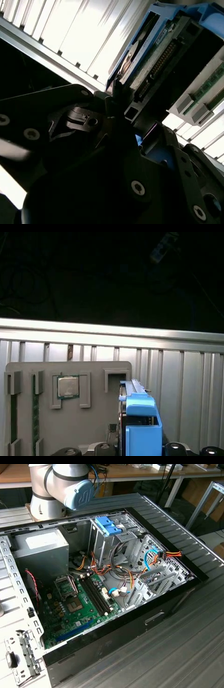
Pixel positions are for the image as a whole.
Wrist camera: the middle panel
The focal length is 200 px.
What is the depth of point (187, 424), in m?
0.362
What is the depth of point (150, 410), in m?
0.117
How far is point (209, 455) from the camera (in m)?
0.105
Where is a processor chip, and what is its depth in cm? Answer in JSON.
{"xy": [68, 387], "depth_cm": 32.4}
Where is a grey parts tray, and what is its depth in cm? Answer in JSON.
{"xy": [93, 434], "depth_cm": 33.5}
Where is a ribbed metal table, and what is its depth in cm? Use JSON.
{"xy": [209, 399], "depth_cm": 36.8}
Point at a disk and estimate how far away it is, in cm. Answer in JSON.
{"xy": [141, 434], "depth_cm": 10.9}
